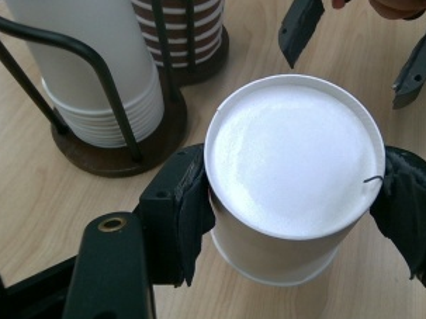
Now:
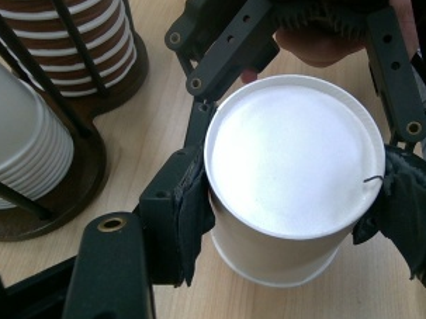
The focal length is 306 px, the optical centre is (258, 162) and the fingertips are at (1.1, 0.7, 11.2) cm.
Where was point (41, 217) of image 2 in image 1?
[134, 158]
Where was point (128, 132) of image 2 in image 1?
[206, 104]
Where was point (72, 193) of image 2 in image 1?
[160, 145]
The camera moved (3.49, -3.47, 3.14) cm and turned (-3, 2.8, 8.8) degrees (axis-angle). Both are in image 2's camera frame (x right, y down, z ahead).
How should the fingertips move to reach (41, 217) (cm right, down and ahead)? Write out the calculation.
In image 1: (134, 158)
Lens distortion: small
Corrected for the turn = (134, 158) rotated by (3, -2.8, -8.8) degrees = (116, 162)
Shift in x = 116 - 41 = 75 px
Pixels from centre = 116 - 258 = -142 px
Depth = (focal length * move right - pixels from centre * move ahead) / shift = (306 * 3.49 - (-142) * 3.14) / 75 = (1067.94 - (-445.88)) / 75 = 1513.82 / 75 = 20.2 cm
Right of the camera ≈ -14.5 cm
Down from the camera ≈ 3.7 cm
From the fingertips = (right, down, depth) - fingertips = (-14.5, 3.7, 20.2) - (1.1, 0.7, 11.2) = (-15.6, 3.0, 9.0) cm
Is that point where the fingertips would close? no
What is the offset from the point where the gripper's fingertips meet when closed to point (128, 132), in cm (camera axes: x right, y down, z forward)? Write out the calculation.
In image 1: (206, 104)
Lens distortion: small
Corrected for the turn = (206, 104) rotated by (3, -2.8, -8.8) degrees = (180, 97)
Shift in x = 180 - 128 = 52 px
Pixels from centre = 180 - 258 = -78 px
Depth = (focal length * move right - pixels from centre * move ahead) / shift = (306 * 3.49 - (-78) * 3.14) / 52 = (1067.94 - (-244.92)) / 52 = 1312.86 / 52 = 25.2 cm
Right of the camera = (x - centre x) * depth / focal length = (128 - 258) * 25.2 / 306 = -10.7 cm
Down from the camera = (y - centre y) * depth / focal length = (132 - 162) * 25.2 / 306 = -2.5 cm
From the fingertips = (right, down, depth) - fingertips = (-10.7, -2.5, 25.2) - (1.1, 0.7, 11.2) = (-11.8, -3.2, 14.0) cm
Is that point where the fingertips would close? no
